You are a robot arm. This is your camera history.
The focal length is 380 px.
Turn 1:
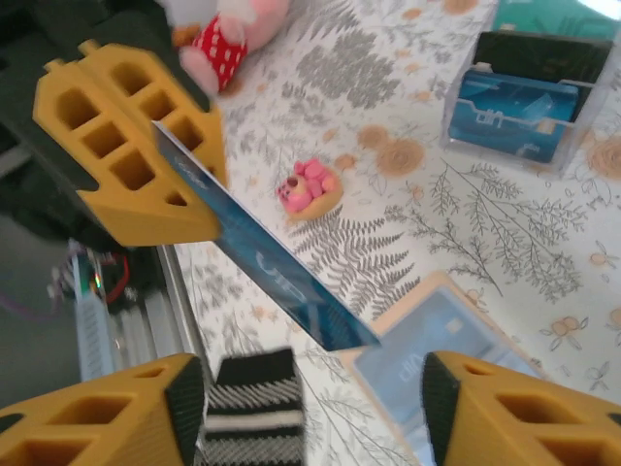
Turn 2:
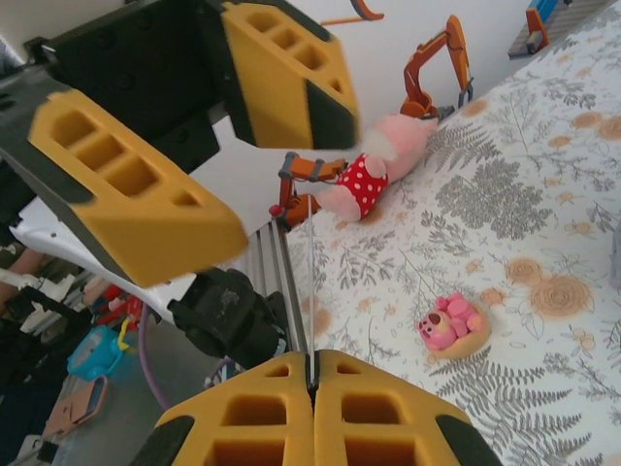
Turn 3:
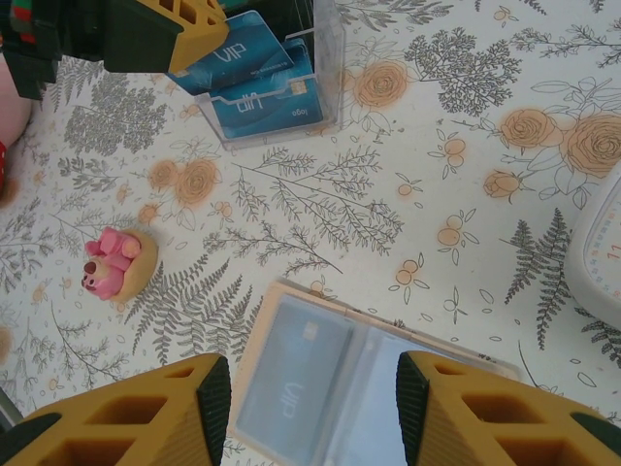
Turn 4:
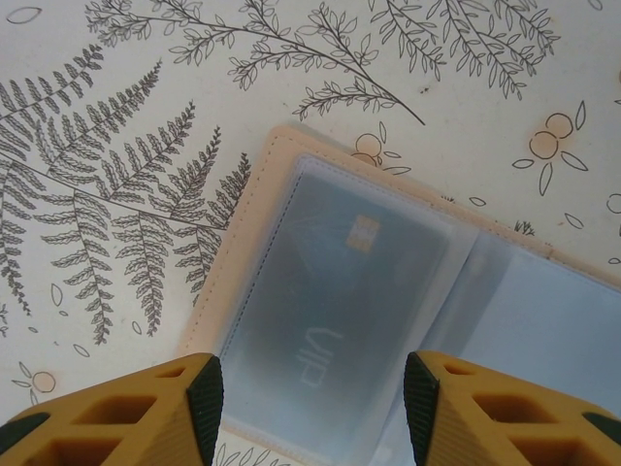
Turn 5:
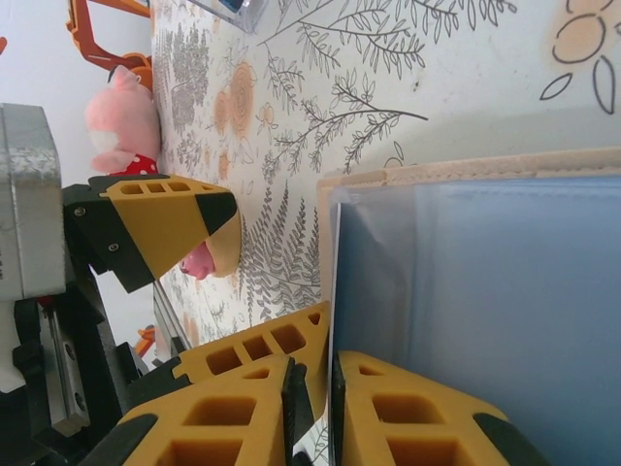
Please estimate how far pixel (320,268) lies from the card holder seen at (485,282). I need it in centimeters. Somewhere around 8.3 centimeters.
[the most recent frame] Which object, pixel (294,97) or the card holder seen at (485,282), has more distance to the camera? That would be pixel (294,97).
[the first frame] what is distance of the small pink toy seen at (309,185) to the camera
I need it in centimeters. The small pink toy seen at (309,185) sits about 35.6 centimeters away.
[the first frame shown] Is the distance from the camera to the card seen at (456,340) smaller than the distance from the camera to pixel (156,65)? No.
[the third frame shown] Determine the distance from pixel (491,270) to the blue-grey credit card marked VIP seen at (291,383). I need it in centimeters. Around 14.0 centimeters, point to point.
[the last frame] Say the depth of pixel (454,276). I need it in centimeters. It's about 10.4 centimeters away.
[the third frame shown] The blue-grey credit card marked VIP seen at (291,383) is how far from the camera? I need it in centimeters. Roughly 24.2 centimeters.
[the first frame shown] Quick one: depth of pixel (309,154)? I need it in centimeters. Close to 42.0 centimeters.
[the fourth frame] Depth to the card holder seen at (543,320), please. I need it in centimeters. About 12.3 centimeters.
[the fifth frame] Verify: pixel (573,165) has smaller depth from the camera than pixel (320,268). Yes.
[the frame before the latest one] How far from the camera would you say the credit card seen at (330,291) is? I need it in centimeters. The camera is 12.8 centimeters from the credit card seen at (330,291).
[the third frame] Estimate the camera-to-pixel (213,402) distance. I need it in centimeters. About 8.2 centimeters from the camera.
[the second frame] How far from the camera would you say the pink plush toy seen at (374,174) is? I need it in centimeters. It's about 54.6 centimeters away.
